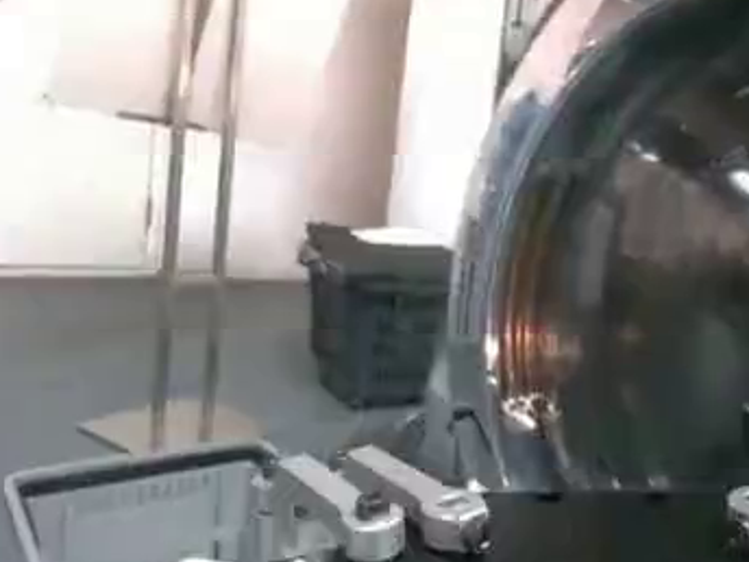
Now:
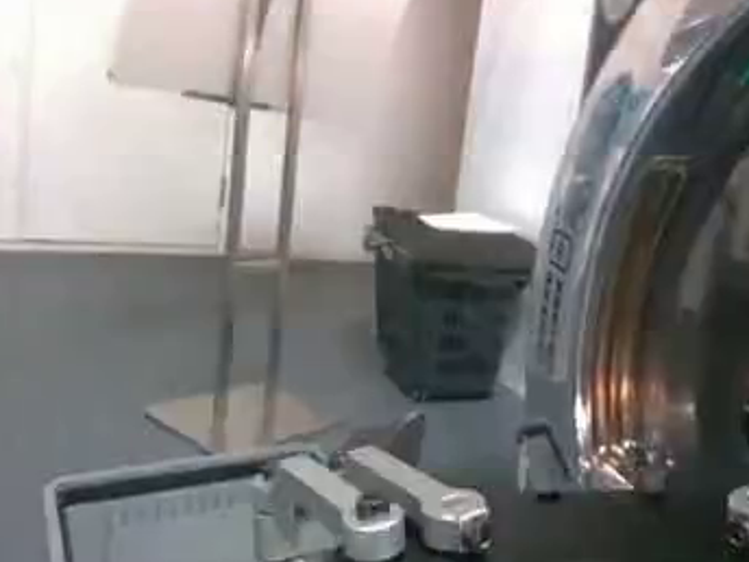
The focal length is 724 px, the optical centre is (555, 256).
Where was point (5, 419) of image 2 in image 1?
out of view
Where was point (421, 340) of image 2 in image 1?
[357, 349]
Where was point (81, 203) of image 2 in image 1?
[2, 226]
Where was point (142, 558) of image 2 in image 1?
[97, 546]
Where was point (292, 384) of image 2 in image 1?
[230, 397]
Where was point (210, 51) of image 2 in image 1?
[143, 73]
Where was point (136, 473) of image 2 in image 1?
[90, 466]
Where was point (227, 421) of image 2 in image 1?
[166, 431]
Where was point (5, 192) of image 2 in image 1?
out of view
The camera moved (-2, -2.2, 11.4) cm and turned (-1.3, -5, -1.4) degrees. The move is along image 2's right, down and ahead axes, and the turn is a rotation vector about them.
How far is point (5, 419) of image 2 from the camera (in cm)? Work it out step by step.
In image 1: out of view, so can't triangulate
Estimated depth ≈ 138.8 cm
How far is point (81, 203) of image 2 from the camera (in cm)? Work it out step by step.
In image 1: (2, 226)
Lens distortion: too large to triangulate
Estimated depth ≈ 263.7 cm
